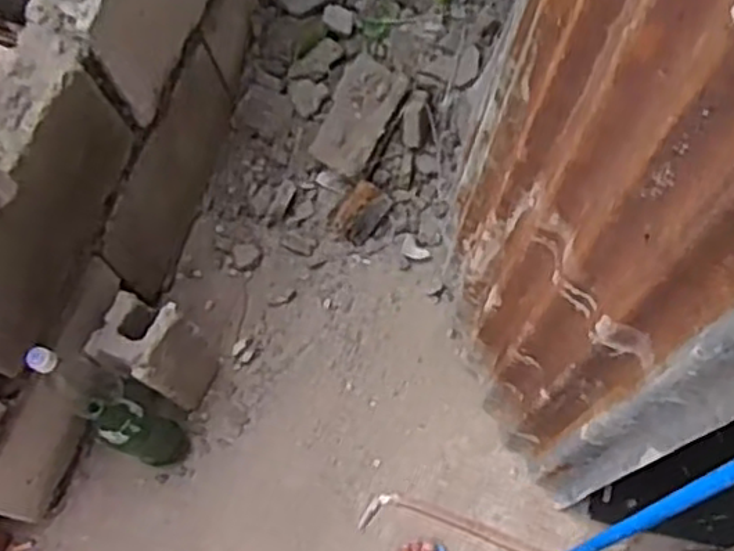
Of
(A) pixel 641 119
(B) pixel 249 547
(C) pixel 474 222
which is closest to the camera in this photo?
(A) pixel 641 119

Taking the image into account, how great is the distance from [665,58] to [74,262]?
0.949 meters

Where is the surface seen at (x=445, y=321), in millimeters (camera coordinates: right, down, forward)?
(141, 85, 1432)

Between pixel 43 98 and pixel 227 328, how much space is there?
494mm

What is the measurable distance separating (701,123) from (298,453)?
0.982 meters

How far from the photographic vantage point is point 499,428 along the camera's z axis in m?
1.319

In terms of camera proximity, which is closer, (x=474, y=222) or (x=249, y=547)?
(x=474, y=222)

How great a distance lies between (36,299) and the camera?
4.158ft

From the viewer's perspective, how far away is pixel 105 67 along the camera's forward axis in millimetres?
1295

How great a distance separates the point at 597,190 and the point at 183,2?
0.871 metres

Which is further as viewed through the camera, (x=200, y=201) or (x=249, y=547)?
(x=200, y=201)

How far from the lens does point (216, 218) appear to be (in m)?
1.612

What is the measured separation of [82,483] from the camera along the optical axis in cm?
144.9

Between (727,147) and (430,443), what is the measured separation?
882 millimetres

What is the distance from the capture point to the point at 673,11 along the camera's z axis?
59.8 cm

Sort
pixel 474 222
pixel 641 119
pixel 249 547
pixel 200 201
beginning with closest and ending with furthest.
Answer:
pixel 641 119
pixel 474 222
pixel 249 547
pixel 200 201

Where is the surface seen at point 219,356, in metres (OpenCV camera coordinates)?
(-0.257, 0.155, 1.539)

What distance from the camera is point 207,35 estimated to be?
1501 millimetres

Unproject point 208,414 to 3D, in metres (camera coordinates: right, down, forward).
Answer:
(-0.267, 0.248, 1.462)

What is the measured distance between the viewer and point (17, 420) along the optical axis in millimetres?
1290

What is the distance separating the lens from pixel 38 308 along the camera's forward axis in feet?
4.177

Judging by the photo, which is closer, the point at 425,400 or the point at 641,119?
the point at 641,119

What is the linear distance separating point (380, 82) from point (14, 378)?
756 millimetres
